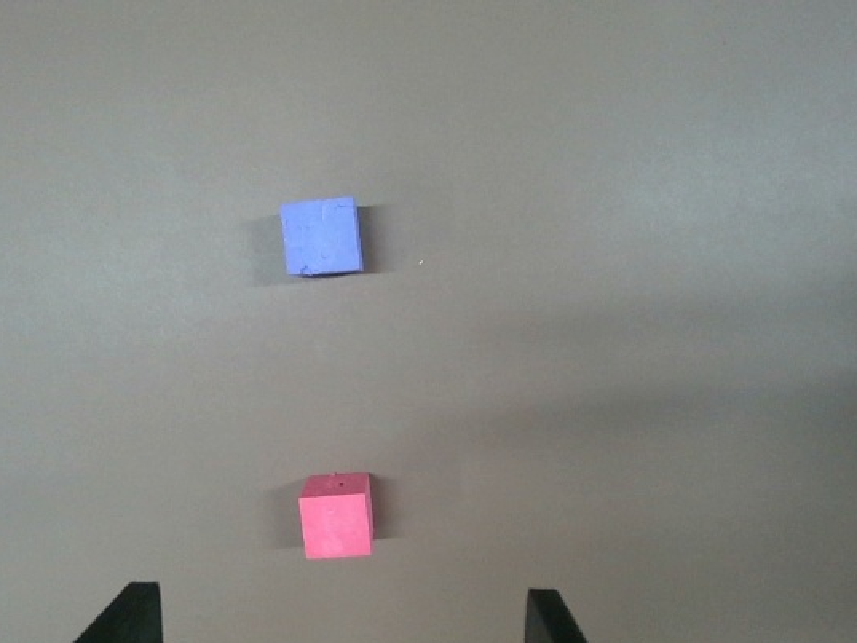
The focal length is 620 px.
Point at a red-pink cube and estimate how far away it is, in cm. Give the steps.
Location: (337, 525)
Edges: (333, 474), (339, 555)
Span in pixels = sqrt((339 - 333)^2 + (555 - 474)^2) = 81 px
Real span: about 7.7 cm
Depth = focal length * real span / span in pixels = 620 * 7.7 / 81 = 58.9 cm
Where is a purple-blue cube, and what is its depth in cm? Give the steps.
Location: (319, 227)
Edges: (318, 200), (325, 273)
Span in pixels = sqrt((325 - 318)^2 + (273 - 200)^2) = 73 px
Real span: about 5.9 cm
Depth = focal length * real span / span in pixels = 620 * 5.9 / 73 = 50.1 cm
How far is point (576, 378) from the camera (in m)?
0.584
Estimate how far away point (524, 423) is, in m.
0.593
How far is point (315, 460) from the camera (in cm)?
60.3
